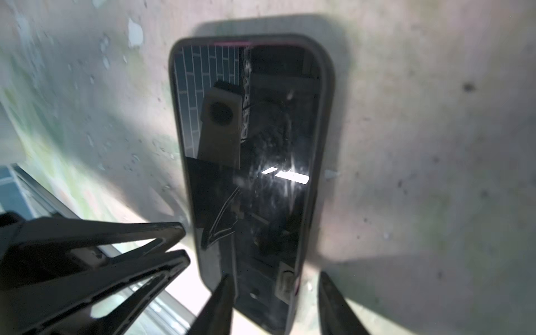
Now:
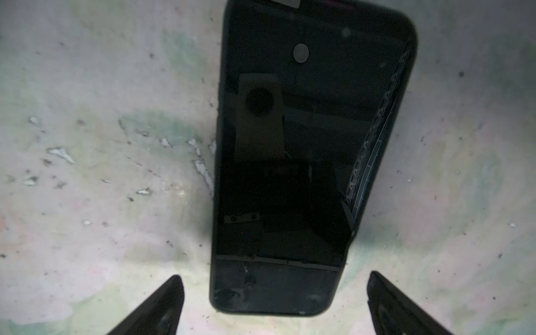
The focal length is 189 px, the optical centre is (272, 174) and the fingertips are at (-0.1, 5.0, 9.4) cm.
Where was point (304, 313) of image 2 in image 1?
[266, 327]
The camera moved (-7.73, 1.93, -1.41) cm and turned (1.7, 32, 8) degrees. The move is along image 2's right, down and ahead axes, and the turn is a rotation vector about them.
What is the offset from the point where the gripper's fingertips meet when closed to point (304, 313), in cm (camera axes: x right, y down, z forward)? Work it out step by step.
Match in image 1: (266, 327)
Lens distortion: small
Without the rotation = (266, 327) rotated by (-1.7, -32, -8) degrees = (173, 370)
Shift in x = 173 - 304 = -131 px
Pixels from centre = 173 - 272 = -99 px
Depth = (focal length · move right - pixels from centre · move ahead) / shift = (189 · (-7.73) - (-99) · (-1.41)) / (-131) = (-1460.97 - 139.59) / (-131) = -1600.56 / (-131) = 12.2 cm
Right of the camera ≈ 2.1 cm
Down from the camera ≈ 8.4 cm
Offset = (right, down, depth) - fingertips = (2.1, 8.4, 12.2) - (-0.1, 5.0, 9.4) = (2.2, 3.4, 2.8) cm
If I closed now, would that point be between the fingertips? no
